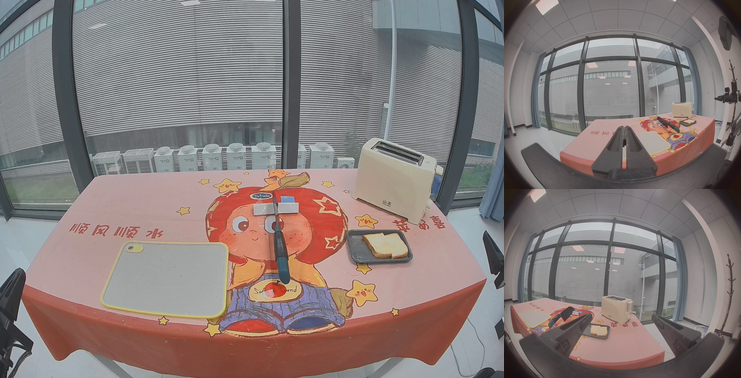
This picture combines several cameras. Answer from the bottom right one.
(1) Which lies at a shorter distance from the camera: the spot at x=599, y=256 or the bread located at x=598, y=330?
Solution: bread located at x=598, y=330
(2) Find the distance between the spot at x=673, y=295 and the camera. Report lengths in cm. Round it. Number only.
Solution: 161
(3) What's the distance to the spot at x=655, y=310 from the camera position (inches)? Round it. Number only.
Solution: 63
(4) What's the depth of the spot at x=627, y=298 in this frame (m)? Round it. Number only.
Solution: 1.43
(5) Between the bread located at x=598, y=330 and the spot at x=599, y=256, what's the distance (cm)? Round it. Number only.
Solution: 148
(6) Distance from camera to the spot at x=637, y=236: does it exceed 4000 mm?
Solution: No
